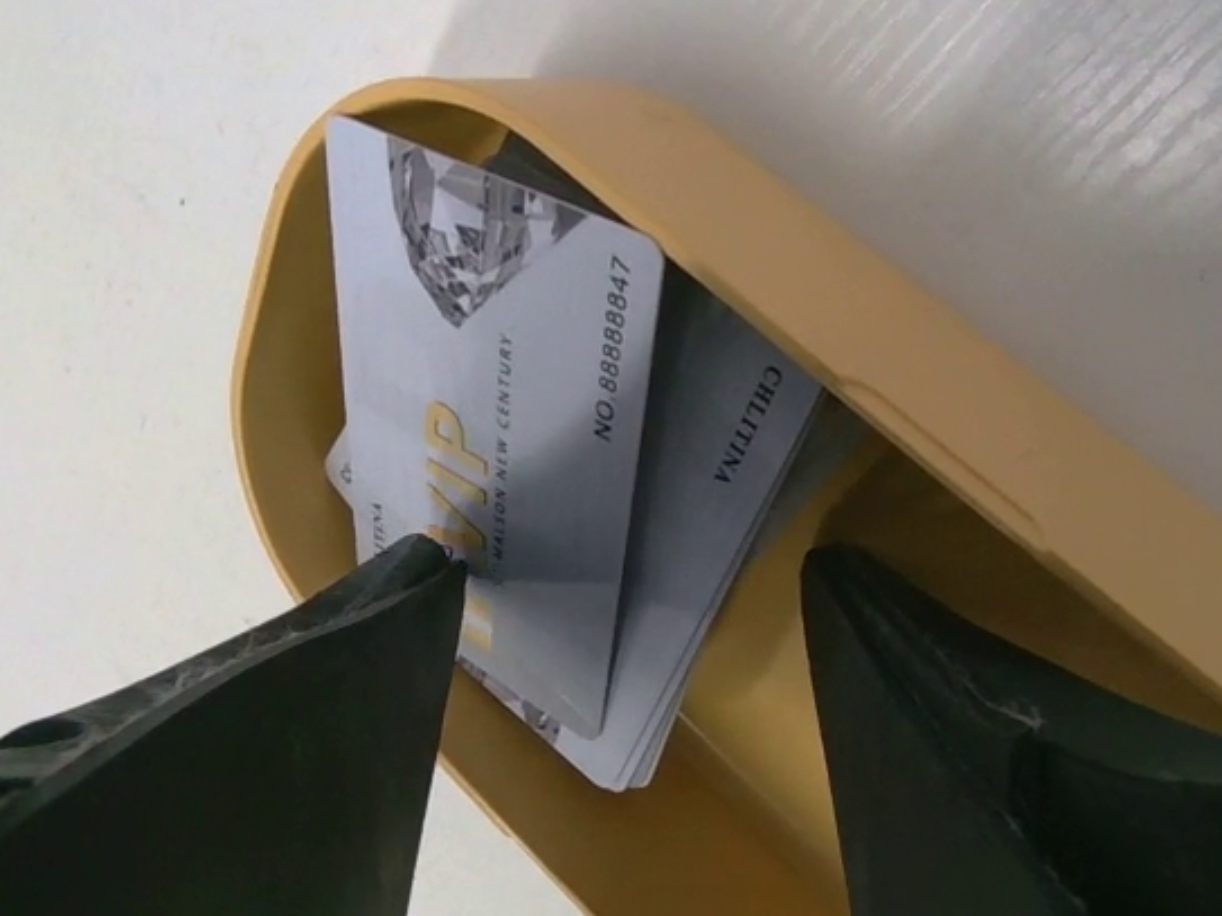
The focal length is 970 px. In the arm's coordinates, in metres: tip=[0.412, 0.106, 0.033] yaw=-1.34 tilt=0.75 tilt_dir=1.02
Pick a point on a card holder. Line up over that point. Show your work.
Card holder: at (1009, 507)
Spot straight below the gripper: (631, 567)
Offset right in the picture ≈ 0.056 m
Offset up in the picture ≈ 0.030 m
Picture right, in the arm's axes = (cos(yaw), sin(yaw)) = (cos(-1.34), sin(-1.34)) = (0.229, -0.973)
Picture up, in the arm's axes = (-sin(yaw), cos(yaw)) = (0.973, 0.229)
Move = offset right × picture right + offset up × picture up = 0.056 × (0.229, -0.973) + 0.030 × (0.973, 0.229) = (0.042, -0.048) m
Target = tip + move = (0.412, 0.106) + (0.042, -0.048) = (0.454, 0.058) m
Length of the move = √(0.042² + (-0.048)²) = 0.064 m
Lined up to begin with (within 0.02 m)? 0.064 ≥ 0.02, so no
